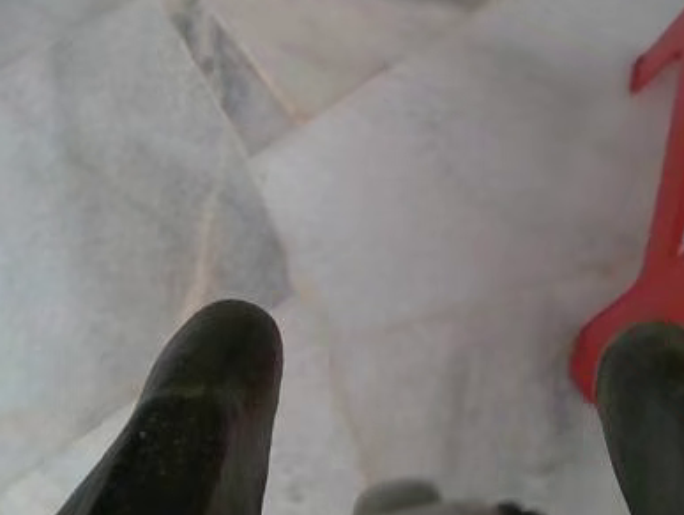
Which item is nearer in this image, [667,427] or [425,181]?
[667,427]

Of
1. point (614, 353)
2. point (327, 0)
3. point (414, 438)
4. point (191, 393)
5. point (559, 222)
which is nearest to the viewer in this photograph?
point (191, 393)

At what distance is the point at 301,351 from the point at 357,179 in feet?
0.502

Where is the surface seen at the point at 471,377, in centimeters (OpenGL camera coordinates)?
(10.0, -9.4, -54.8)

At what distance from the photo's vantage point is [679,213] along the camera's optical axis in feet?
1.517

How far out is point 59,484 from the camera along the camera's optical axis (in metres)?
0.535

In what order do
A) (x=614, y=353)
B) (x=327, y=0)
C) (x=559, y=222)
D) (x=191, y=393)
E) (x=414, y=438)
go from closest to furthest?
(x=191, y=393), (x=614, y=353), (x=414, y=438), (x=559, y=222), (x=327, y=0)

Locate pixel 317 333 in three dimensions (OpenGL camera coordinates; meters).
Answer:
(-0.019, -0.061, -0.565)

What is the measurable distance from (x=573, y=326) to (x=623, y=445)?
492 mm

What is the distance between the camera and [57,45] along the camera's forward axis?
66.0cm

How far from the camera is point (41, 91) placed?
2.119ft

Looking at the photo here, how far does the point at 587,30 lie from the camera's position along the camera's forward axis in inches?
25.72

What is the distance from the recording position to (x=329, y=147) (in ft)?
2.036

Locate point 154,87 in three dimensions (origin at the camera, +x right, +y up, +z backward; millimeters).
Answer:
(-160, 145, -644)

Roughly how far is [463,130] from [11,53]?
399 millimetres

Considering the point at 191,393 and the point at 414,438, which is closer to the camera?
the point at 191,393

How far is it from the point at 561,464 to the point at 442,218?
21.8cm

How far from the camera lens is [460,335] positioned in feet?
1.839

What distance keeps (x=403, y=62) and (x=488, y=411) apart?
0.314m

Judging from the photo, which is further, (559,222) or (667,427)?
(559,222)

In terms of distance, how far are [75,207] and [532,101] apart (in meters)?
0.398

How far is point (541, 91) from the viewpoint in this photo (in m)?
0.634

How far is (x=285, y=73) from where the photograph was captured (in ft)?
2.116
